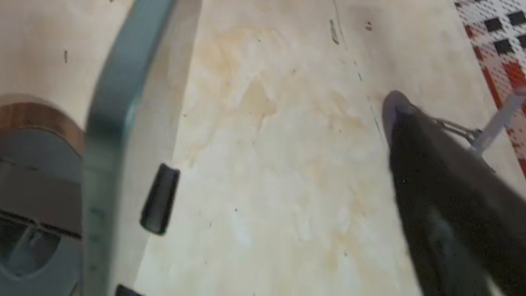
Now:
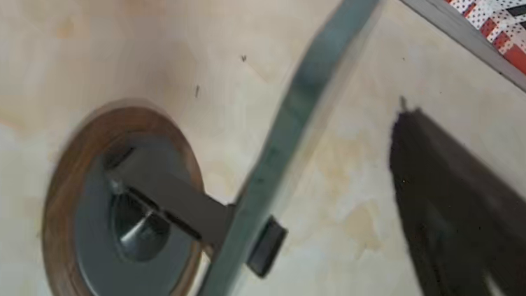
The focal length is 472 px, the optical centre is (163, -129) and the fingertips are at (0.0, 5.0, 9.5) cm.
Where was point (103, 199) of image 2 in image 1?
out of view
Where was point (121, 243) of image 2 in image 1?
[5, 263]
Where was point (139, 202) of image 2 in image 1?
[14, 221]
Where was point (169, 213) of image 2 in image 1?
[46, 224]
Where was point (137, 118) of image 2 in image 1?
out of view
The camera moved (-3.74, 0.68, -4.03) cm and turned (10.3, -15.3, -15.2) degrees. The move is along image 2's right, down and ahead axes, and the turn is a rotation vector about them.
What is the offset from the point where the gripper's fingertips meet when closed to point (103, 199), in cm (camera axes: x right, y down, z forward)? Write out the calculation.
Same point in image 1: out of view, so can't triangulate
Depth by eye ≈ 23.0 cm
Right of the camera ≈ -3.0 cm
Down from the camera ≈ 15.0 cm
From the fingertips = (right, down, depth) − fingertips = (-3.0, 15.0, 23.0) − (0.0, 5.0, 9.5) = (-3.0, 10.0, 13.5) cm
Would the fingertips close on that exact spot? no
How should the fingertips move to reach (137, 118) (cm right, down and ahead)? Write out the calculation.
Same point in image 1: out of view, so can't triangulate
Depth by eye ≈ 26.0 cm
Right of the camera ≈ -1.5 cm
Down from the camera ≈ 12.8 cm
From the fingertips = (right, down, depth) − fingertips = (-1.5, 12.8, 26.0) − (0.0, 5.0, 9.5) = (-1.5, 7.8, 16.5) cm
Would the fingertips close on that exact spot? no
